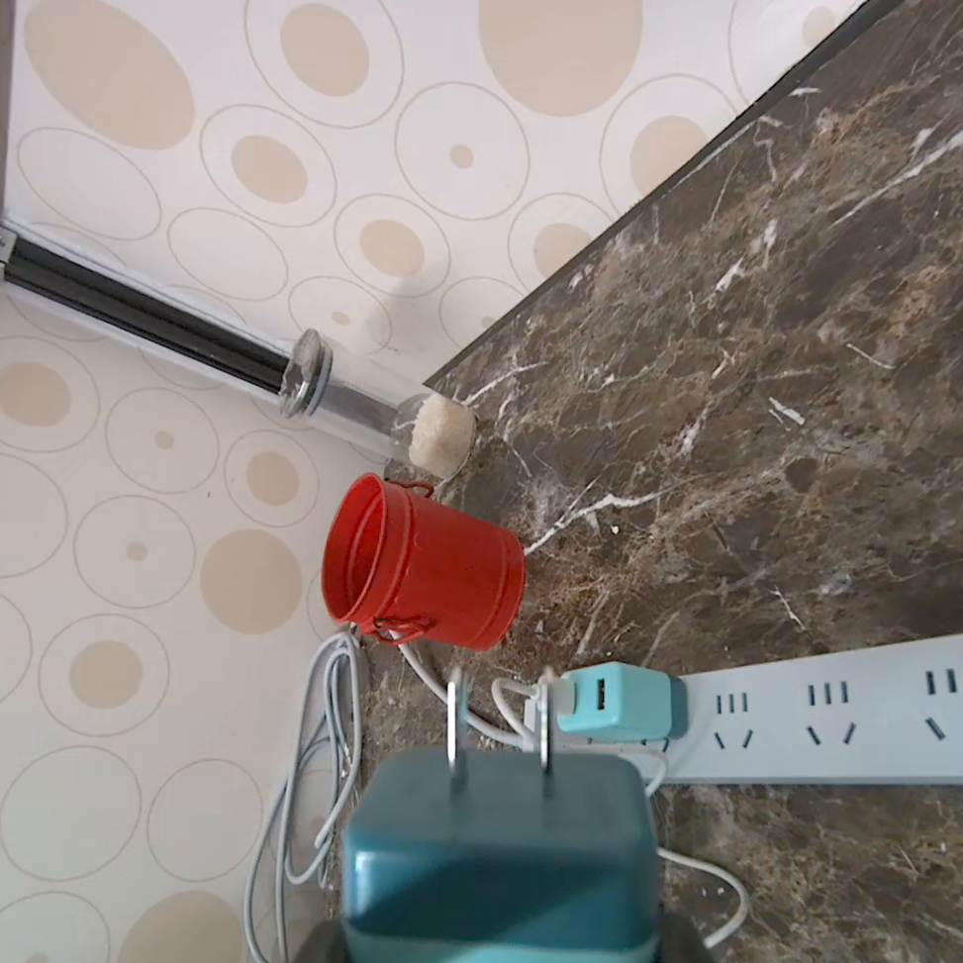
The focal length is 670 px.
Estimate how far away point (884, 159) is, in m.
0.322
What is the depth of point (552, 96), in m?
0.463
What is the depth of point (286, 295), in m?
0.659
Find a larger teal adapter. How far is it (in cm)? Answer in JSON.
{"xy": [503, 860], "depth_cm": 8.2}
